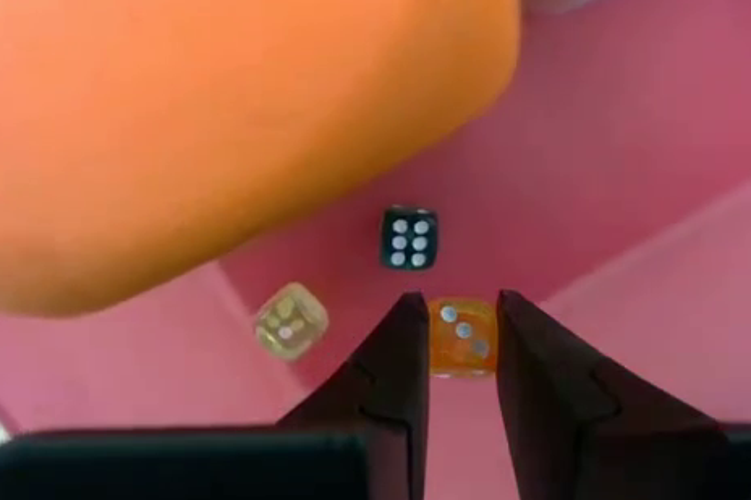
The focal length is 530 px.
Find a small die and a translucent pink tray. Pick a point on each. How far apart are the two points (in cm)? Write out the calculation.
Small die: pixel (408, 224), depth ~ 11.9 cm
Translucent pink tray: pixel (685, 188), depth ~ 14.1 cm
Gap in the image plane ~ 7.4 cm
Depth gap = 14.1 - 11.9 = 2.2 cm
Straight-line distance = sqrt(gap in the image plane**2 + depth gap**2) = sqrt(7.4**2 + 2.2**2) = 7.7 cm
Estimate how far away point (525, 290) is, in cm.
14.2
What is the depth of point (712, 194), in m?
0.141
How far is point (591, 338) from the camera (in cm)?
14.5
